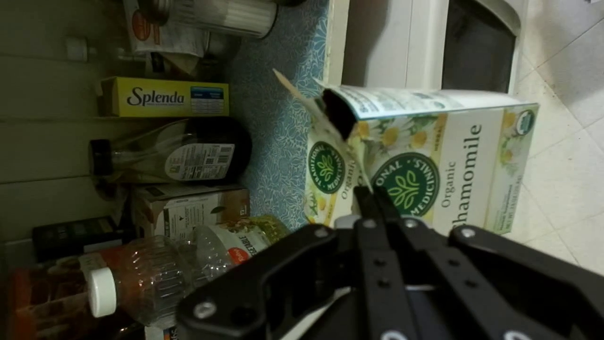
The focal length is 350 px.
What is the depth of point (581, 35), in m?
0.477
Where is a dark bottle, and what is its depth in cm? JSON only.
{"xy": [198, 149], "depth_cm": 42.6}
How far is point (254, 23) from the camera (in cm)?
39.4
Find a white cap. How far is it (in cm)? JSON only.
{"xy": [101, 284], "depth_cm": 29.6}
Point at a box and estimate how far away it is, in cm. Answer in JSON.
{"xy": [135, 97], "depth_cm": 42.8}
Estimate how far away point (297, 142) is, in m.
0.396
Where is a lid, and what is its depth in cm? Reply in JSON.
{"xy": [99, 150], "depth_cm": 37.3}
